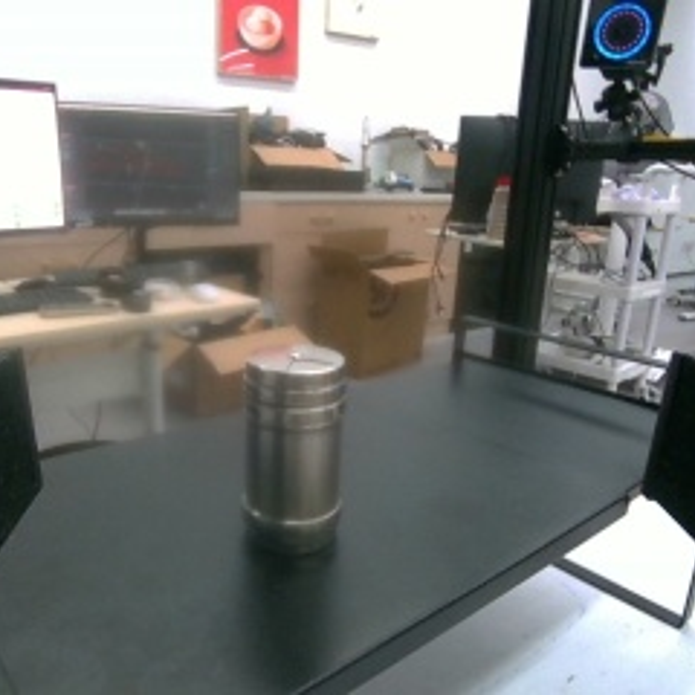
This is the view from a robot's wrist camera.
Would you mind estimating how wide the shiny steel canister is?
It's about 0.037 m across.
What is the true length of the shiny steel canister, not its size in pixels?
That's around 0.082 m.
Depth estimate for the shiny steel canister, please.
Close to 0.236 m.
